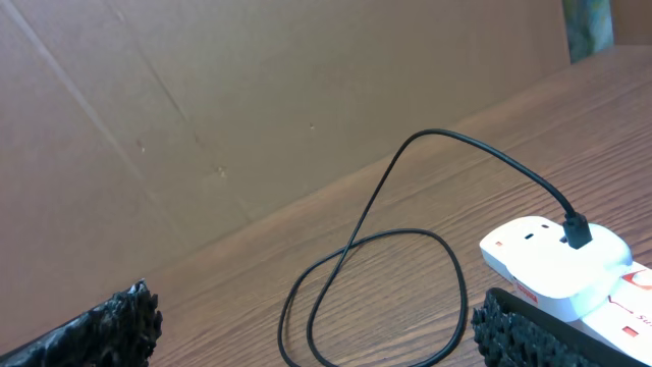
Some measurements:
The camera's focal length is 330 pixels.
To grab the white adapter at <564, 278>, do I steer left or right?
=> right
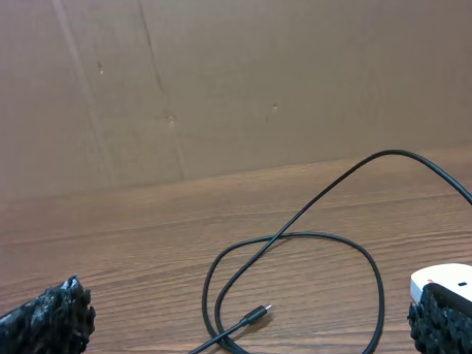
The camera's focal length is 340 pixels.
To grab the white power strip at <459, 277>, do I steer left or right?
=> right
